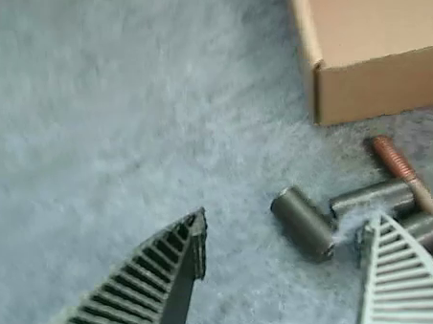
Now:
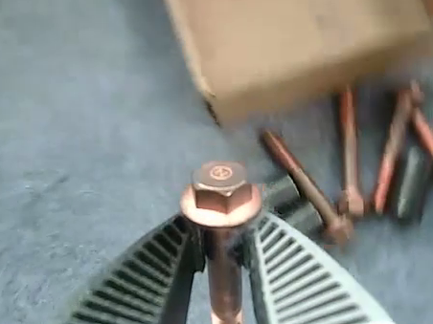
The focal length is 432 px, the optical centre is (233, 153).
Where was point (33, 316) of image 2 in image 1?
hidden
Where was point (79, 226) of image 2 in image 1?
[146, 215]
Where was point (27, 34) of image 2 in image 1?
[130, 29]
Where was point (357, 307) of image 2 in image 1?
on the gripper
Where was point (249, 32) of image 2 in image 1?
[360, 33]
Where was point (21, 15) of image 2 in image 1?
[128, 12]
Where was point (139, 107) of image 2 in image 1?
[230, 100]
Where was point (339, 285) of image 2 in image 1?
on the gripper
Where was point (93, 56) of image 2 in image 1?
[190, 51]
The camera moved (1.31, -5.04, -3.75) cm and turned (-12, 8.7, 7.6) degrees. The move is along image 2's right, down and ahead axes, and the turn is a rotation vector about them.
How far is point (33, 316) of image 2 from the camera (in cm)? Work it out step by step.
Same point in image 1: hidden, so can't triangulate
Depth by eye: about 24.8 cm
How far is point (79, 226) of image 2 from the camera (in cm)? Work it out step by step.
Same point in image 1: (146, 215)
Lens distortion: small
With the camera's turn undone = (146, 215) rotated by (12, -8.7, -7.6) degrees = (80, 141)
Parallax in y = 141 - 226 = -85 px
Pixels from centre = 141 - 153 = -12 px
Depth = (focal length * move down - pixels from centre * move ahead) / parallax = (432 * (-5.04) - (-12) * (-3.75)) / (-85) = (-2177.28 - 45) / (-85) = -2222.28 / (-85) = 26.1 cm
